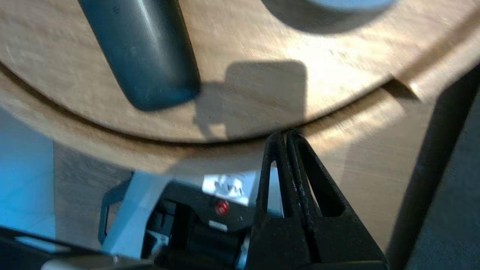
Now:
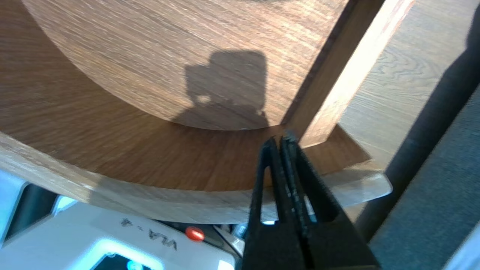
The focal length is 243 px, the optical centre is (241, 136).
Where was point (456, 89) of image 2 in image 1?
[452, 112]
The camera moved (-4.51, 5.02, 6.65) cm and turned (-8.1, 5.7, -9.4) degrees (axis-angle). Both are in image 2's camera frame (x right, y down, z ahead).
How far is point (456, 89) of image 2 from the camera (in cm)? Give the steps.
Match in image 1: (452, 112)
Lens distortion: small
Corrected for the turn = (452, 112) rotated by (8.1, -5.7, 9.4) degrees = (419, 111)
Parallax in x = 419 - 456 = -37 px
Pixels from centre = 419 - 241 = 178 px
Depth = (focal length * move right - pixels from centre * move ahead) / parallax = (243 * (-4.51) - 178 * 6.65) / (-37) = (-1095.93 - 1183.7) / (-37) = -2279.63 / (-37) = 61.6 cm
